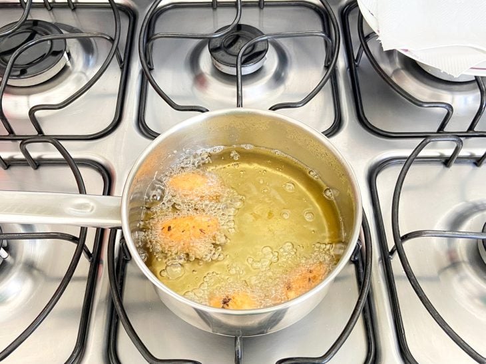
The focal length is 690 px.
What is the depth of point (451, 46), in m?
0.60
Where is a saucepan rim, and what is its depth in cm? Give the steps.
Location: (241, 311)
Endpoints: (121, 209), (361, 215)
Apparent size = √((361 − 121)² + (215 − 209)²) = 240 px
Real size ≈ 16.4 cm
Depth = focal length × real size / apparent size = 690 × 16.4 / 240 = 47.1 cm
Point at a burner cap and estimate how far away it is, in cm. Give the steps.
Location: (234, 46)
Endpoints: (210, 53), (267, 46)
Apparent size = √((267 − 210)² + (53 − 46)²) = 57 px
Real size ≈ 5.3 cm
Depth = focal length × real size / apparent size = 690 × 5.3 / 57 = 64.2 cm
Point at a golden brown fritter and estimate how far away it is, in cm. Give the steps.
Location: (189, 235)
Endpoints: (159, 237), (218, 229)
Apparent size = √((218 − 159)² + (237 − 229)²) = 60 px
Real size ≈ 4.6 cm
Depth = focal length × real size / apparent size = 690 × 4.6 / 60 = 52.9 cm
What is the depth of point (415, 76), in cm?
64.0
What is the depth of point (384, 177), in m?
0.59
